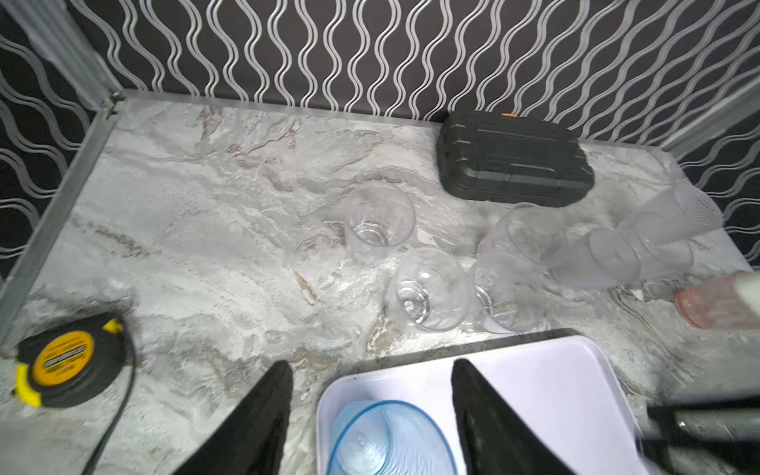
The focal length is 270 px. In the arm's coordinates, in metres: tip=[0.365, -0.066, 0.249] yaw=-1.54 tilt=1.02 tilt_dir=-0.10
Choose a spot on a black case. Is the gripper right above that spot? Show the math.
Black case: pixel (505, 159)
Where the gripper would land: (334, 387)
Gap right in the image ≈ 0.240 m
Gap up in the image ≈ 0.286 m
Image right, in the arm's axes = (cos(yaw), sin(yaw)) = (cos(-1.54), sin(-1.54)) = (0.031, -1.000)
Image up, in the arm's axes = (-sin(yaw), cos(yaw)) = (1.000, 0.031)
Move = gap right × image right + gap up × image up = 0.240 × (0.031, -1.000) + 0.286 × (1.000, 0.031) = (0.293, -0.231) m
Goal = tip + move = (0.365, -0.066) + (0.293, -0.231) = (0.658, -0.297) m
Length of the move = √(0.293² + (-0.231)²) = 0.373 m
Lined up (within 0.02 m)? 0.373 ≥ 0.02, so no
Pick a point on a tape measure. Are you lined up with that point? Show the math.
Tape measure: pixel (69, 361)
Where the gripper would land: (334, 387)
Gap right in the image ≈ -0.237 m
Gap up in the image ≈ 0.018 m
Image right, in the arm's axes = (cos(yaw), sin(yaw)) = (cos(-1.54), sin(-1.54)) = (0.031, -1.000)
Image up, in the arm's axes = (-sin(yaw), cos(yaw)) = (1.000, 0.031)
Move = gap right × image right + gap up × image up = -0.237 × (0.031, -1.000) + 0.018 × (1.000, 0.031) = (0.011, 0.238) m
Goal = tip + move = (0.365, -0.066) + (0.011, 0.238) = (0.376, 0.172) m
Length of the move = √(0.011² + 0.238²) = 0.238 m
Lined up (within 0.02 m)? 0.238 ≥ 0.02, so no
